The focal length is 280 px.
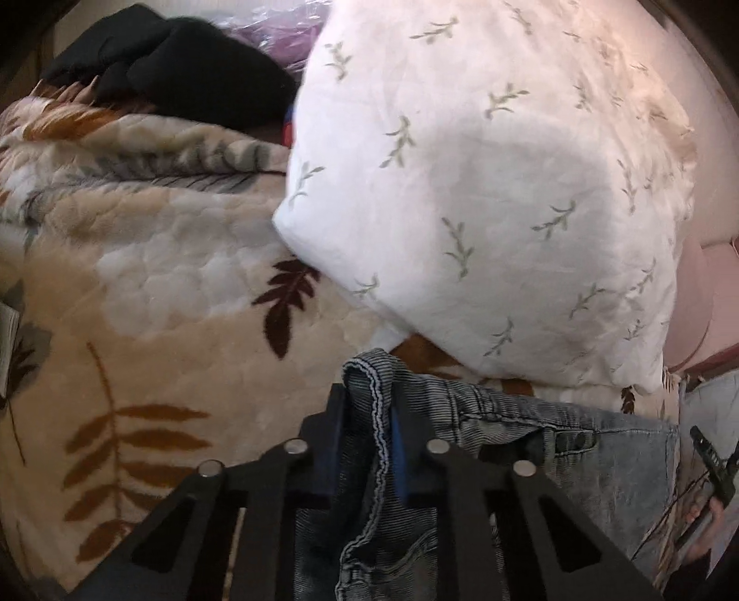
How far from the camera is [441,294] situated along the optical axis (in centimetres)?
13.0

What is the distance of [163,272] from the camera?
12.4cm

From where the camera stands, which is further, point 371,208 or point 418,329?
point 418,329

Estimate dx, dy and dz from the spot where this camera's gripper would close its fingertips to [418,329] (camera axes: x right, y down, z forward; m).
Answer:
(0.029, -0.028, 0.019)

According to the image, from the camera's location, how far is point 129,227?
117 millimetres

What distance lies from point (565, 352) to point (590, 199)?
0.10 metres

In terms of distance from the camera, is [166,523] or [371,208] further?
[371,208]

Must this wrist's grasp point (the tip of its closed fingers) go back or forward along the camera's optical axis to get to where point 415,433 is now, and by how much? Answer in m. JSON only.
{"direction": "back", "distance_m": 0.046}

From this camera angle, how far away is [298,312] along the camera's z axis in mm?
152

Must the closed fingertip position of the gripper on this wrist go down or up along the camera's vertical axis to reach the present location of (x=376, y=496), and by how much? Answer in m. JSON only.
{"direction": "down", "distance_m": 0.038}

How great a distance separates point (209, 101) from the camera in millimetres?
120

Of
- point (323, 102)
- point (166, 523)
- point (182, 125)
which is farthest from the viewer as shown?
point (182, 125)

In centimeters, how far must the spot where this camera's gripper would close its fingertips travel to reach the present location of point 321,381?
2.4

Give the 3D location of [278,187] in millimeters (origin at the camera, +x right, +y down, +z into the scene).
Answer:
(-52, -79, 154)

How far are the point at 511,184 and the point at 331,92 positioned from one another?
89 mm

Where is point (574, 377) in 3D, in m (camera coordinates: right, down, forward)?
(0.167, 0.047, 0.177)

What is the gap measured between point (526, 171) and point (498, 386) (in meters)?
0.14

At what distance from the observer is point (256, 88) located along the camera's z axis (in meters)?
0.13

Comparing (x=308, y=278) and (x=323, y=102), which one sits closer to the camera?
(x=323, y=102)

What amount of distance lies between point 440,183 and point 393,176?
0.02 m

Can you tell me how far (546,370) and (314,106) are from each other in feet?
0.67

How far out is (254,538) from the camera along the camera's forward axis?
0.04 metres

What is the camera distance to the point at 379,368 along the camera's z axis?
0.11 m

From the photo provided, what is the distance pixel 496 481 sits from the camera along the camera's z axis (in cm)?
6.3

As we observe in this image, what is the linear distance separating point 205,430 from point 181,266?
87mm

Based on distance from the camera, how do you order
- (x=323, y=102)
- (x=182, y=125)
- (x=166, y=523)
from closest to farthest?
(x=166, y=523) → (x=323, y=102) → (x=182, y=125)

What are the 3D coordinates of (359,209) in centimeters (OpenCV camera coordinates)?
(-0.2, -4.7, 11.7)
